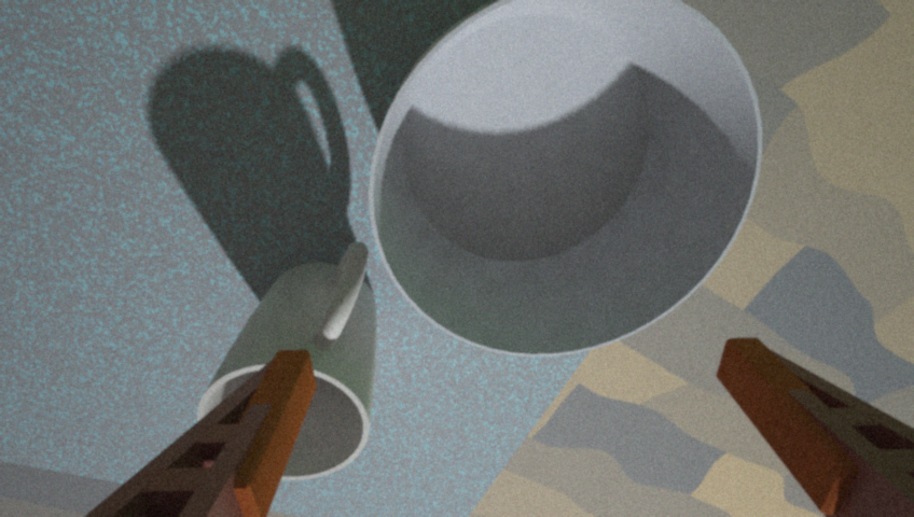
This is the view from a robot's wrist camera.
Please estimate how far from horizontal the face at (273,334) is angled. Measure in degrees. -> 89
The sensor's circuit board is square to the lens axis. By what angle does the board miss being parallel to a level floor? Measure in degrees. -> 29
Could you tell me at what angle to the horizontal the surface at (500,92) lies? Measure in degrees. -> 0
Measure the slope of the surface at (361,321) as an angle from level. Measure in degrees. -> 87
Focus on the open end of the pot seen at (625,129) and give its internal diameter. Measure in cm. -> 15.7
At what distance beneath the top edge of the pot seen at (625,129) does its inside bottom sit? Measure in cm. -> 7.7
